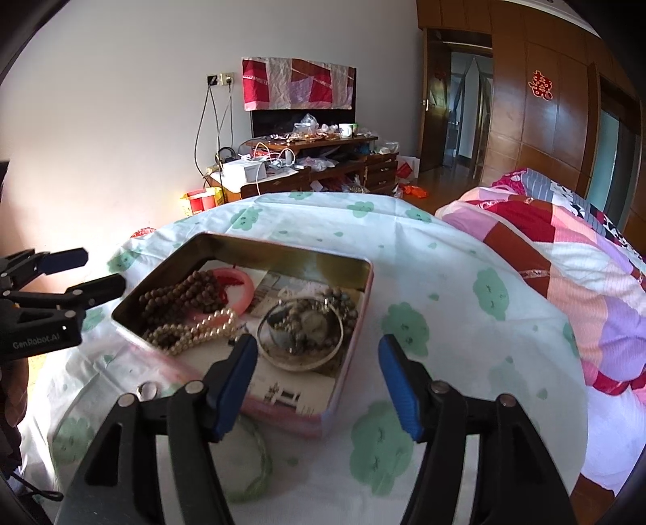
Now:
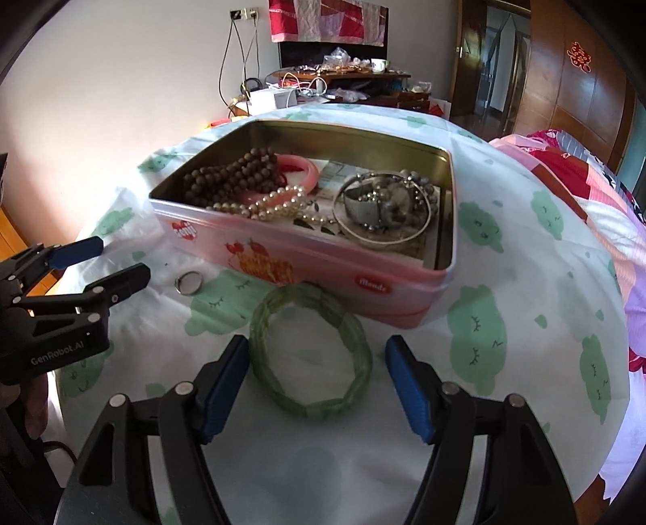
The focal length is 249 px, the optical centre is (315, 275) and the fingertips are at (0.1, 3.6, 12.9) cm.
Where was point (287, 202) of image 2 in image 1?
[221, 327]
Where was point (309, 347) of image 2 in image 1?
[233, 451]
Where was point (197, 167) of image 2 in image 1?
[149, 289]
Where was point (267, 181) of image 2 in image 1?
[209, 300]
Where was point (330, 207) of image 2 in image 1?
[257, 330]
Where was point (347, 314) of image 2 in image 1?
[258, 432]
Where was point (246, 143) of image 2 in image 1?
[196, 253]
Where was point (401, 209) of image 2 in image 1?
[315, 335]
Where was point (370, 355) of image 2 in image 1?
[270, 464]
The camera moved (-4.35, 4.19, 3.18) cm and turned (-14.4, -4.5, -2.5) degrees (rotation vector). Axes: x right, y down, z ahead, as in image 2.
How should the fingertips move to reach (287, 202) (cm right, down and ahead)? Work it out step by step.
Same point in image 1: (221, 327)
Lens distortion: too large to triangulate
Depth ≈ 16.7 cm
Right of the camera = (x - centre x) × depth / focal length = (287 - 315) × 16.7 / 249 = -1.9 cm
Down from the camera = (y - centre y) × depth / focal length = (202 - 275) × 16.7 / 249 = -4.9 cm
From the fingertips = (right, down, depth) - fingertips = (-1.9, -4.9, 16.7) - (0.1, 3.6, 12.9) = (-2.0, -8.5, 3.8) cm
Between the fingers? no
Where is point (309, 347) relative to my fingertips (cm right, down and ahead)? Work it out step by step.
Same point in image 1: (233, 451)
Lens distortion: too large to triangulate
Depth ≈ 12.2 cm
Right of the camera = (x - centre x) × depth / focal length = (309 - 315) × 12.2 / 249 = -0.3 cm
Down from the camera = (y - centre y) × depth / focal length = (347 - 275) × 12.2 / 249 = 3.5 cm
From the fingertips = (right, down, depth) - fingertips = (-0.3, 3.5, 12.2) - (0.1, 3.6, 12.9) = (-0.4, -0.1, -0.7) cm
Between the fingers? yes
